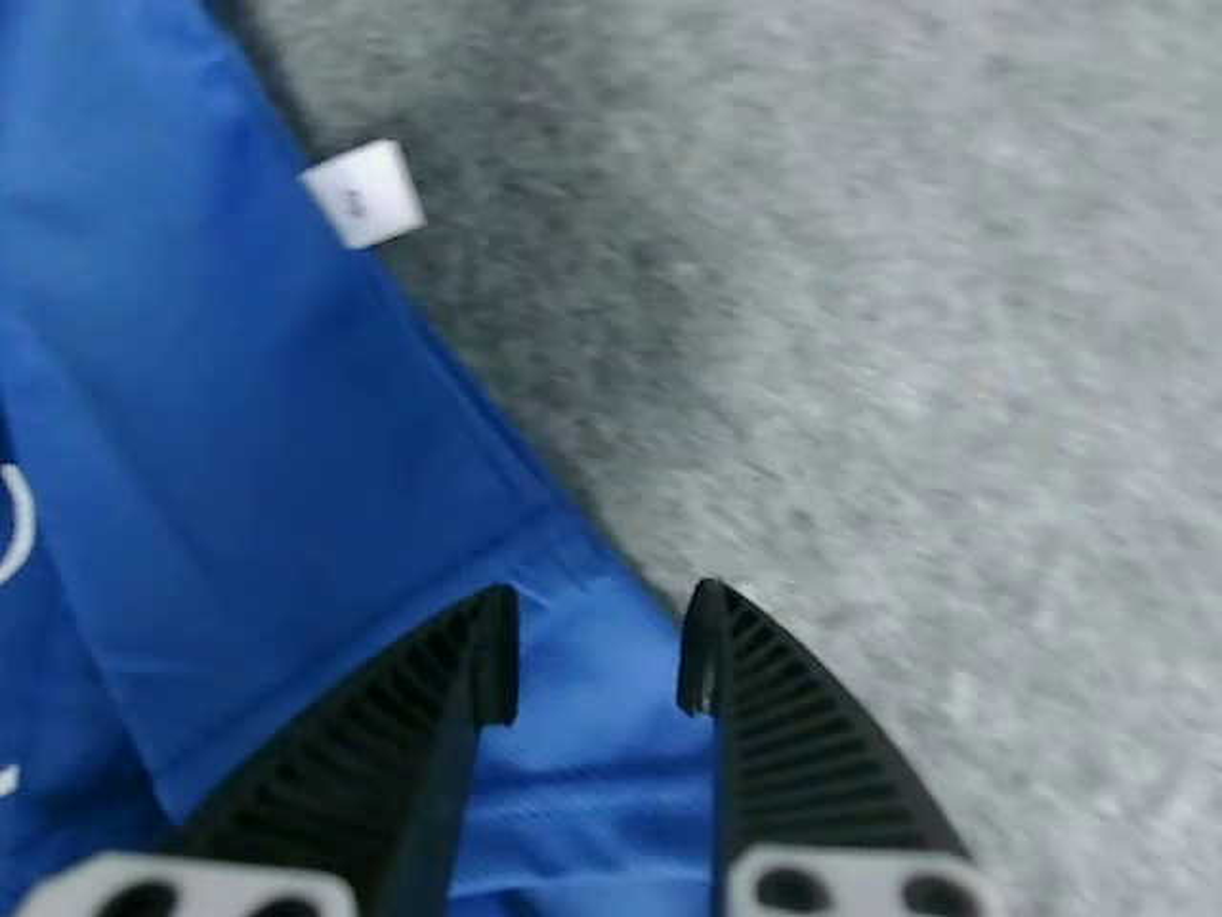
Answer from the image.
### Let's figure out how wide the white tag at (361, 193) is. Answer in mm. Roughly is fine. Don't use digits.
Seventeen millimetres

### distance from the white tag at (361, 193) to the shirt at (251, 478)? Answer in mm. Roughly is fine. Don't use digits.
Fifty-six millimetres

